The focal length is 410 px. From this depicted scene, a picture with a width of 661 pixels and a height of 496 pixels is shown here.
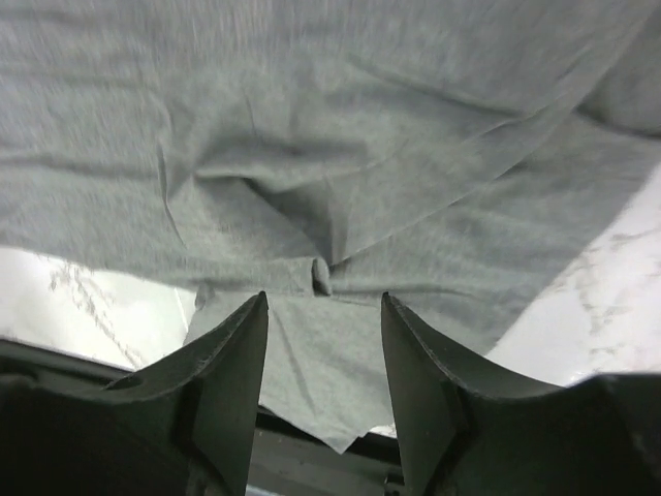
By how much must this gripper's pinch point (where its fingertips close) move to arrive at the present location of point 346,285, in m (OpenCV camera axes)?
(0.014, 0.003, 0.114)

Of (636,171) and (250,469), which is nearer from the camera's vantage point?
(636,171)

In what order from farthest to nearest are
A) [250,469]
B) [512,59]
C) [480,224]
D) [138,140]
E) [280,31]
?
[250,469] → [138,140] → [480,224] → [280,31] → [512,59]

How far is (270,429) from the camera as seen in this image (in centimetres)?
38.5

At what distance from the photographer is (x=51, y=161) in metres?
0.278

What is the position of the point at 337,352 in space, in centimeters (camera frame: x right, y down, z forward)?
(0.6, 7.7, 30.0)

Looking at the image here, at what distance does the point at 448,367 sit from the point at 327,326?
8.27 inches

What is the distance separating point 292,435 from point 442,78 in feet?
1.094

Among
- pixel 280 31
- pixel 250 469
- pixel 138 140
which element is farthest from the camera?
pixel 250 469

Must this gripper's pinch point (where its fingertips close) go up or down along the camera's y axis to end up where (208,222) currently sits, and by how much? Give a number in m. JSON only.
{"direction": "up", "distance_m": 0.035}

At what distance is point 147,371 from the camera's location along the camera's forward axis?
0.272 feet

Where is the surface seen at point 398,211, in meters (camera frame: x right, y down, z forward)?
(0.038, -0.021, 0.222)

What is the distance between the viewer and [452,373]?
7.8 centimetres

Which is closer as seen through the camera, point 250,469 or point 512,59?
point 512,59

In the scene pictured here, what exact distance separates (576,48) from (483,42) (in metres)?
0.036

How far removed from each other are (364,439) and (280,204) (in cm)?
23.3

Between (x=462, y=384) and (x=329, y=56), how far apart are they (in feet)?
0.550

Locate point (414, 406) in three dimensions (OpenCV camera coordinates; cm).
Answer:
(2.0, 3.6, 9.3)

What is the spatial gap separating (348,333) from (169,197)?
0.487 feet

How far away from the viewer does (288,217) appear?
24.5 centimetres

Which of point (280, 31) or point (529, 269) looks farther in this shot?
point (529, 269)

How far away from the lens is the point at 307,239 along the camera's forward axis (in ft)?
0.736

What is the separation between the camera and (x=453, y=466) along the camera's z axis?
6.6 centimetres

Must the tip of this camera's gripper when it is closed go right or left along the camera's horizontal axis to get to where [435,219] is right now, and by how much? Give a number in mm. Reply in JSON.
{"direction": "right", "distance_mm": 60}

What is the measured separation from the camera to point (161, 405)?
2.20 inches

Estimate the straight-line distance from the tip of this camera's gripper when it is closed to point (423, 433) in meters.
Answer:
0.071

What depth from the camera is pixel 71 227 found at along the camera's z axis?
311 millimetres
